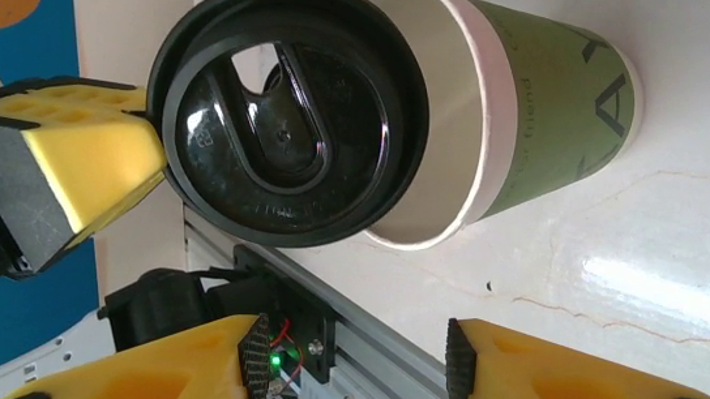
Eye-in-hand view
In the picture, is moving to the cup from the centre a move towards or away from the left edge?
away from
Sweeping across the picture rightward, which of the cup or the round black lid gets touched last?
the cup
If the picture were mirrored top-to-bottom, would the round black lid then sit nearer the bottom edge than the cup?
no
